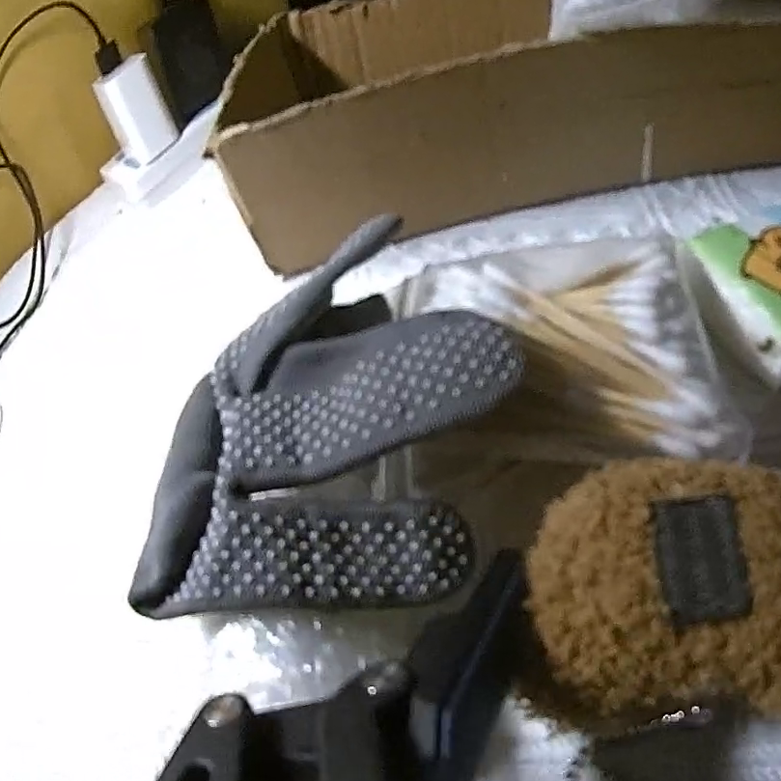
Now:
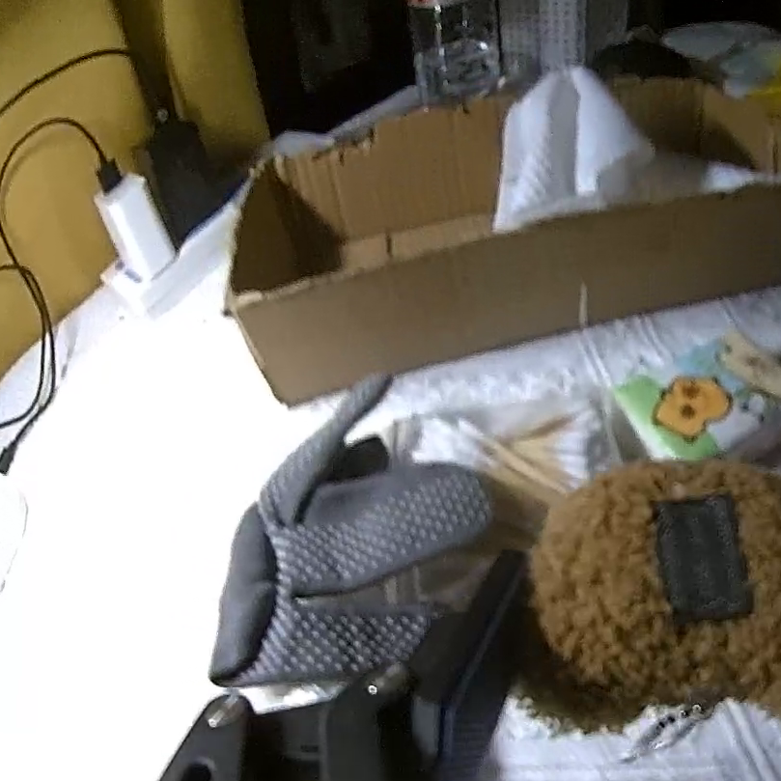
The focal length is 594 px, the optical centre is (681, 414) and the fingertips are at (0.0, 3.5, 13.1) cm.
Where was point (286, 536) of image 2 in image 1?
[237, 408]
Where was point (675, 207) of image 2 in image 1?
[765, 33]
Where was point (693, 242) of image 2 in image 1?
out of view
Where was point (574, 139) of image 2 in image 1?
out of view
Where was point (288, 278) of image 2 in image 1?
[283, 109]
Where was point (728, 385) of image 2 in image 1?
out of view
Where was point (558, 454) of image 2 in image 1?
[616, 306]
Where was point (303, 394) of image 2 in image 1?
[302, 263]
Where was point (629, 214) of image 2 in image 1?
[711, 35]
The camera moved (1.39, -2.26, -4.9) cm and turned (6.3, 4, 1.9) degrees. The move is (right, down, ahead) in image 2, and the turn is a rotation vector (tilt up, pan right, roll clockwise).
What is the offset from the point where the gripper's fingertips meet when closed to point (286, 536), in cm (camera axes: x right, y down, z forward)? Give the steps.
Same point in image 1: (237, 408)
Lens distortion: significant, but it mostly cancels in the depth
With the camera's turn undone = (237, 408) rotated by (-6.3, -4, -1.9) degrees = (167, 492)
Shift in x = 167 − 286 = -119 px
Pixels from centre = 167 − 681 = -514 px
Depth = (focal length × move right − pixels from centre × move ahead) / shift = (594 × 1.39 − (-514) × (-4.9)) / (-119) = (825.66 − 2518.6) / (-119) = -1692.94 / (-119) = 14.2 cm
Right of the camera ≈ -11.5 cm
Down from the camera ≈ 3.6 cm
Offset = (right, down, depth) − fingertips = (-11.5, 3.6, 14.2) − (0.0, 3.5, 13.1) = (-11.5, 0.1, 1.1) cm
Between the fingers? no
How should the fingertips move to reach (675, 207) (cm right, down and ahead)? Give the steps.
Same point in image 1: (765, 33)
Lens distortion: too large to triangulate
Estimated depth ≈ 22.4 cm
Right of the camera ≈ -0.2 cm
Down from the camera ≈ -8.2 cm
Offset = (right, down, depth) − fingertips = (-0.2, -8.2, 22.4) − (0.0, 3.5, 13.1) = (-0.2, -11.7, 9.3) cm
Between the fingers? no
